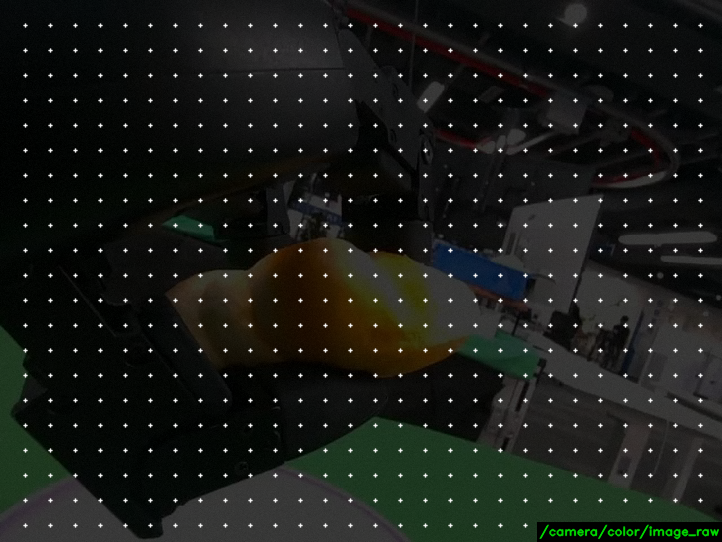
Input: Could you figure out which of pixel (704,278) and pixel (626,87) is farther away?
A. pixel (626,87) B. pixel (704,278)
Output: B
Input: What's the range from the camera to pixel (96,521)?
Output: 0.2 m
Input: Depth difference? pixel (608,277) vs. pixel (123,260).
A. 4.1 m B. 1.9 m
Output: A
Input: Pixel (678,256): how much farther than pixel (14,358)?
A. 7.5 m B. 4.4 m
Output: B
